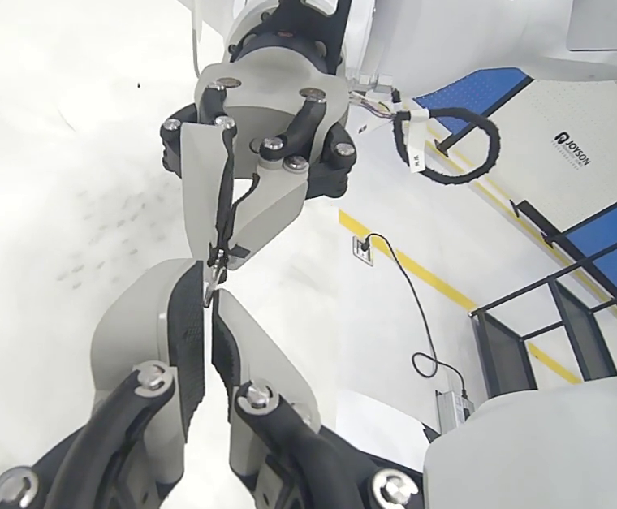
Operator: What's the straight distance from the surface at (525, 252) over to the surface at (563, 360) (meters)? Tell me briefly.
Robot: Roughly 1.05 m in a straight line.
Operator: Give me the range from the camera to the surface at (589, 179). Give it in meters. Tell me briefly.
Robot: Looks like 3.90 m.
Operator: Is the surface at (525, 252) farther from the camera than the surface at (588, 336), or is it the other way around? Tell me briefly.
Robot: That's the surface at (525, 252).
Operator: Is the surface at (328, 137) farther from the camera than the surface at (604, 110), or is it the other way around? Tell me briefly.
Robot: The farther one is the surface at (604, 110).
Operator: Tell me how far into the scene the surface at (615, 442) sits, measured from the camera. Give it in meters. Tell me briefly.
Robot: Around 0.33 m.
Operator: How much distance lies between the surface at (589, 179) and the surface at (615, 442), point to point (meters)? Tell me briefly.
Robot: It's about 4.24 m.
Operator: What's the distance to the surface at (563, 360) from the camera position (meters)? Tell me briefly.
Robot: Approximately 3.15 m.
